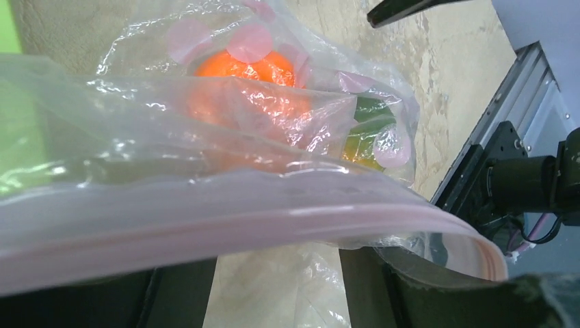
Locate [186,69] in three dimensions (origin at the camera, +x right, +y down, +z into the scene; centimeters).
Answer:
(-7.1, -6.3, 19.4)

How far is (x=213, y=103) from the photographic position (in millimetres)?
191

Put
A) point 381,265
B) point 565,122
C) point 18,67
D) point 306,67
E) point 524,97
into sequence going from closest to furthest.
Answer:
point 381,265 → point 18,67 → point 306,67 → point 524,97 → point 565,122

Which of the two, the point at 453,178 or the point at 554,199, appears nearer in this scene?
the point at 554,199

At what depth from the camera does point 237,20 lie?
218mm

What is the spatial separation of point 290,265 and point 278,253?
14 millimetres

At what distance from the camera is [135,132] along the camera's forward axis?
0.176 m

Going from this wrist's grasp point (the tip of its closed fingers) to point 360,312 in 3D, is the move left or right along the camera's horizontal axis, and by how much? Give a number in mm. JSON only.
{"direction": "right", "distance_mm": 30}

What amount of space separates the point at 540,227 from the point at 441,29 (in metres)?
0.285

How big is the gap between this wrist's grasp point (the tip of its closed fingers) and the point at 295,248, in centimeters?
9.2

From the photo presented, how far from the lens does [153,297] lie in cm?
7.5

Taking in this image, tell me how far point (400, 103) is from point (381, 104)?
0.219 ft

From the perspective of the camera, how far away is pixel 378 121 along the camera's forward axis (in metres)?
0.234

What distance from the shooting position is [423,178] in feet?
1.032

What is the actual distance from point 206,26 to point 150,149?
9.6 centimetres

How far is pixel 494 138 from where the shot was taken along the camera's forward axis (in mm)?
381

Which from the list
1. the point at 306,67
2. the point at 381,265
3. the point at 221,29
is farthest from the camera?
the point at 306,67

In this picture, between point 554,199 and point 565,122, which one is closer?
point 554,199

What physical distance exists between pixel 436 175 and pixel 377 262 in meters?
0.280

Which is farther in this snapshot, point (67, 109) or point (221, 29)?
point (221, 29)

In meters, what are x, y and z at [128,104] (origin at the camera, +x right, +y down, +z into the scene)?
(-0.100, -0.036, 0.177)

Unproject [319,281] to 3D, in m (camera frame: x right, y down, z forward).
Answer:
(0.021, 0.094, 0.238)

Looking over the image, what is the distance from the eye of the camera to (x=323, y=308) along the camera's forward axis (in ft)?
0.778

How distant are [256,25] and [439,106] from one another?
23.5 centimetres

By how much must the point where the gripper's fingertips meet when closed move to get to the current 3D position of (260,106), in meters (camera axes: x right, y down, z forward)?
(-0.015, -0.065, 0.053)

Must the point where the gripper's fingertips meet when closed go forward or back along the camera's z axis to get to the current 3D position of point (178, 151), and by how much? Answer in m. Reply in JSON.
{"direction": "forward", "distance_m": 0.033}

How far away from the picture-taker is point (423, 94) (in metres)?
0.328
